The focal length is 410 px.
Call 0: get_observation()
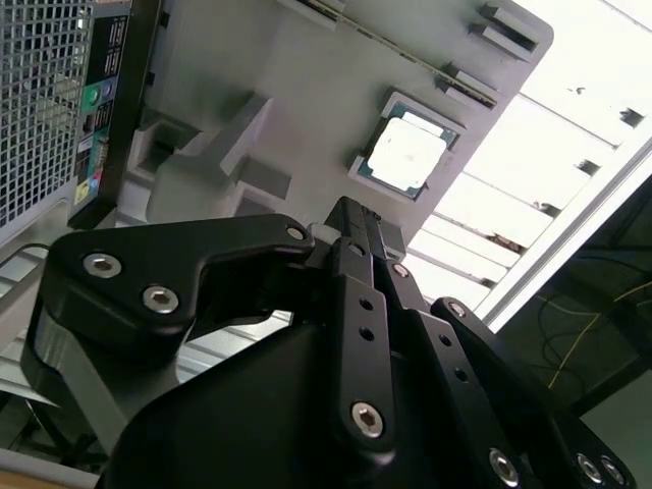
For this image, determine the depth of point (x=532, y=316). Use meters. 1.391
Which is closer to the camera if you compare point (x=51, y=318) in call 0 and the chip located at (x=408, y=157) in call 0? point (x=51, y=318) in call 0
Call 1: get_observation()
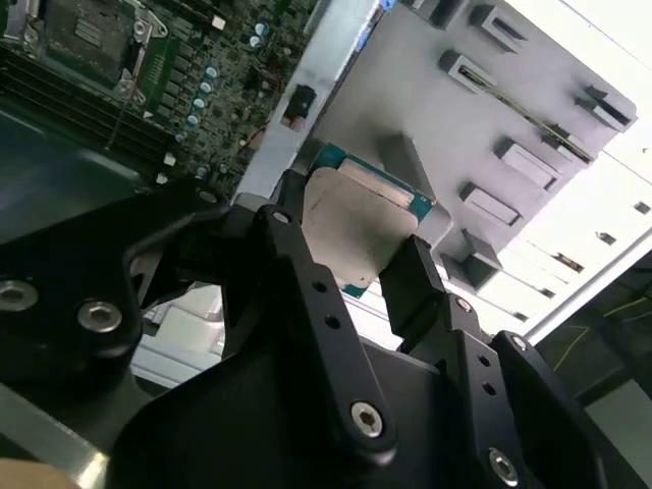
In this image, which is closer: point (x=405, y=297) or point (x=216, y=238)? point (x=216, y=238)
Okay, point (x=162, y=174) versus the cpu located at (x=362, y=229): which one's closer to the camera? cpu located at (x=362, y=229)
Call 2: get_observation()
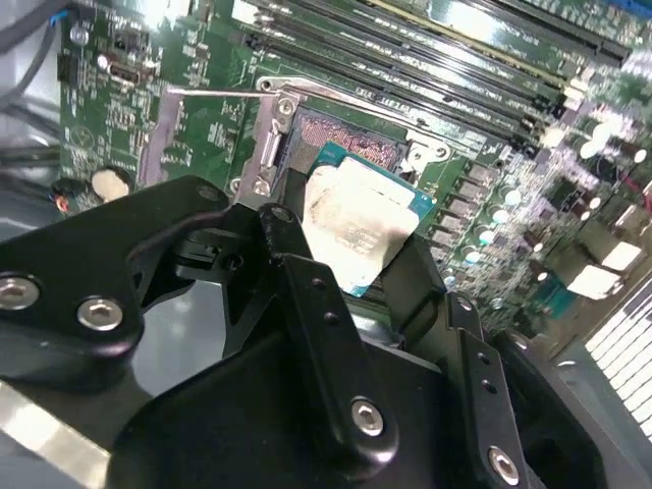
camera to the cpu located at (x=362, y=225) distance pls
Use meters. 0.150
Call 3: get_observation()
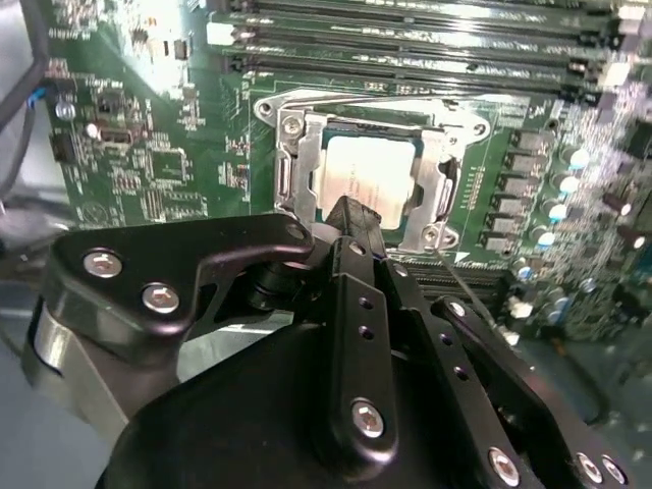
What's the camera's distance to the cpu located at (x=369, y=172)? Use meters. 0.182
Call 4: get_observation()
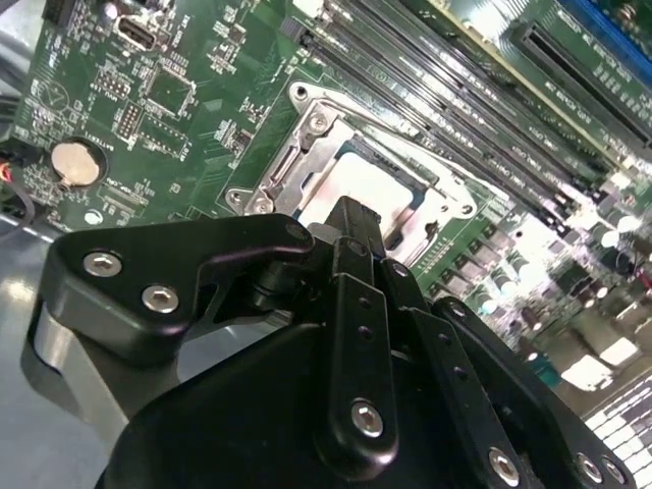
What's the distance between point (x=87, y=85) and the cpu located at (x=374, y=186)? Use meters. 0.129
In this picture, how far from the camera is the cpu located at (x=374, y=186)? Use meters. 0.180
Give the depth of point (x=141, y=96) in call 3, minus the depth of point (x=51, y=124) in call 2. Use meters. -0.050
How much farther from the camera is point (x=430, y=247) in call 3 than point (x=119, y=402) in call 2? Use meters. 0.145
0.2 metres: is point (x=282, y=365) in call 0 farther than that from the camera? No.
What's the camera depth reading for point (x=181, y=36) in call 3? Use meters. 0.162
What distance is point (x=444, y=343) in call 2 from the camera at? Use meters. 0.106
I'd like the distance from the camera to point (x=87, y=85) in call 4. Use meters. 0.166
